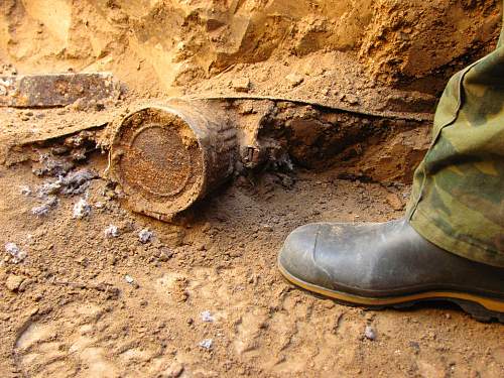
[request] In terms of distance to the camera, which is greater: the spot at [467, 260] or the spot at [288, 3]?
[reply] Seen from the camera, of the spot at [467, 260] and the spot at [288, 3] the further one is the spot at [288, 3].
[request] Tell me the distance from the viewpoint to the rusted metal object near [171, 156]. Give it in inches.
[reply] From the lens, the rusted metal object near [171, 156] is about 34.4 in away.
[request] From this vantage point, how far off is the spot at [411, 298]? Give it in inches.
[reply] From where the picture was taken, the spot at [411, 298] is about 30.5 in away.
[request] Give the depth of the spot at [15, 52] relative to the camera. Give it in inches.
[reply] As far as I can tell, the spot at [15, 52] is 45.3 in from the camera.
